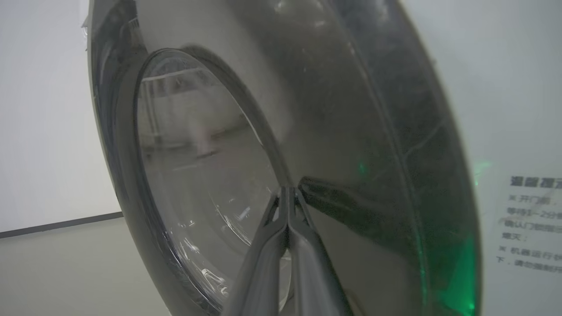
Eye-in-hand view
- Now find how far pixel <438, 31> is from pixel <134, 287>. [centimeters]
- 96.4 cm.
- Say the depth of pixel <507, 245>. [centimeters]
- 8.4 cm.
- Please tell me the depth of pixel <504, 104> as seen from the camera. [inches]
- 3.0 in.
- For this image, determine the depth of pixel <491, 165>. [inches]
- 3.2 in.
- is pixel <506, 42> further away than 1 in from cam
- Yes.
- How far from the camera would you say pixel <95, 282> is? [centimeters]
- 73.9 cm.
